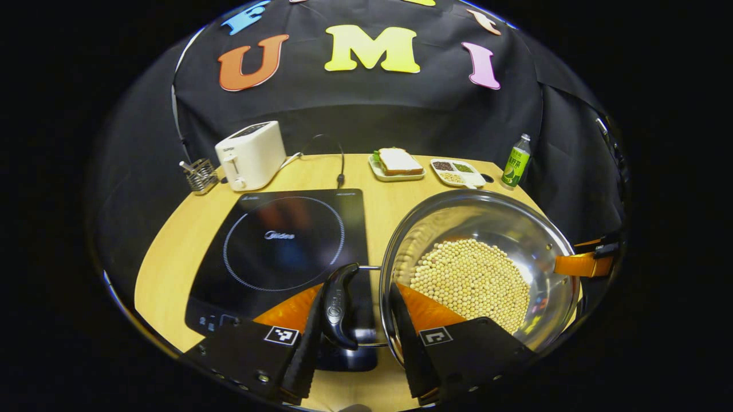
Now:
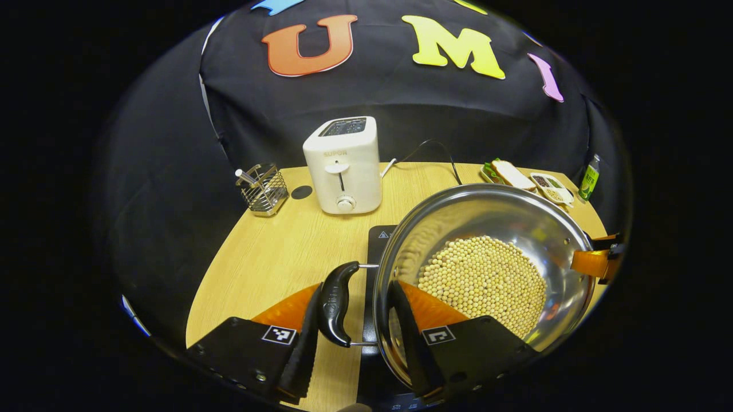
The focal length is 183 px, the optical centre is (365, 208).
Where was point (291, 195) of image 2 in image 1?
[220, 181]
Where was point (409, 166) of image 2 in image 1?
[310, 158]
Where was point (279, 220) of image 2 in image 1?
[207, 197]
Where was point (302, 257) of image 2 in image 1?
[210, 217]
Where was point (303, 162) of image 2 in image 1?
hidden
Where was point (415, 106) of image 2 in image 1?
[323, 108]
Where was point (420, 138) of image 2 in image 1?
[328, 134]
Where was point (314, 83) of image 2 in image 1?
[249, 95]
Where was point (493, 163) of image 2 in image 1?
[380, 151]
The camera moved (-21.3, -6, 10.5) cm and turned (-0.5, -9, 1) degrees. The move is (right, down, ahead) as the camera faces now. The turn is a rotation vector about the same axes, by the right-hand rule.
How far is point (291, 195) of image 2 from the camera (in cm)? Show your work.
Match in image 1: (220, 181)
Lens distortion: too large to triangulate
Estimated depth ≈ 39.6 cm
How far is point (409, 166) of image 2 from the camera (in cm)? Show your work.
Match in image 1: (310, 158)
Lens distortion: too large to triangulate
Estimated depth ≈ 47.5 cm
